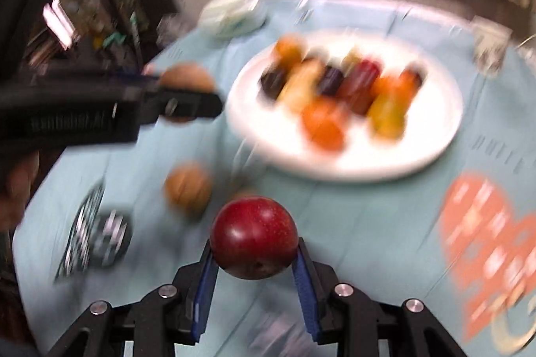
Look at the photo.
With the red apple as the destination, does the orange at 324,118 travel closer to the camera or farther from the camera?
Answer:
Closer
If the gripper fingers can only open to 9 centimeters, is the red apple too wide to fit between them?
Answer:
No
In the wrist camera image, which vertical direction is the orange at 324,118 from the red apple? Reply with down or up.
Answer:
Up
